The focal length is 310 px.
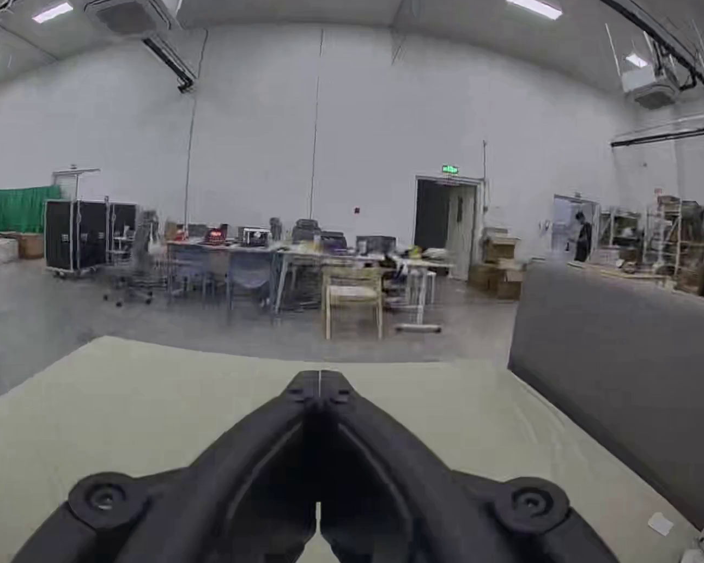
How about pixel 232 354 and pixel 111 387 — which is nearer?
pixel 111 387

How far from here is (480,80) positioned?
572.1 cm

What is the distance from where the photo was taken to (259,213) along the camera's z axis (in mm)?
5742

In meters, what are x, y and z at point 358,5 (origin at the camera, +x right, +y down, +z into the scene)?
(0.286, -5.408, 4.458)

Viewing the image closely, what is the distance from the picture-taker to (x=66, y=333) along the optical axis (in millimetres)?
2016

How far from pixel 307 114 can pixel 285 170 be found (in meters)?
1.256

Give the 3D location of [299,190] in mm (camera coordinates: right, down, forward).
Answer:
(-1000, -1753, 5754)

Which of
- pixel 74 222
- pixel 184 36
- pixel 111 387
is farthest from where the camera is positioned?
pixel 184 36

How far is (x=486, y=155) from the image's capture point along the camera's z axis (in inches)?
239.46

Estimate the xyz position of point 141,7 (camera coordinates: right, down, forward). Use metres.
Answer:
(-2.104, -2.736, 1.757)

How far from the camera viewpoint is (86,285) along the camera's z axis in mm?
3540

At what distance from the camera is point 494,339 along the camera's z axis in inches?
124.70

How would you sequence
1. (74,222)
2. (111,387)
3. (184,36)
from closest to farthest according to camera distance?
(111,387) → (74,222) → (184,36)

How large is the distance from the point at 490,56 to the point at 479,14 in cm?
143.4

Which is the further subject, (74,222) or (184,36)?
(184,36)

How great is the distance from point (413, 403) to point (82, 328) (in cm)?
301.2

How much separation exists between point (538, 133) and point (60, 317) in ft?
31.020

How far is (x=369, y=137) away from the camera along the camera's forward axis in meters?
5.718

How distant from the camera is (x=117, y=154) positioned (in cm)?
509.2

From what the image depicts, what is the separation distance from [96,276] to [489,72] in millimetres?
9217

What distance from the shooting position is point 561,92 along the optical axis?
5990 millimetres

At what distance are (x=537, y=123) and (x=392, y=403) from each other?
25.927 feet

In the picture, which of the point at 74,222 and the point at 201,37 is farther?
the point at 201,37
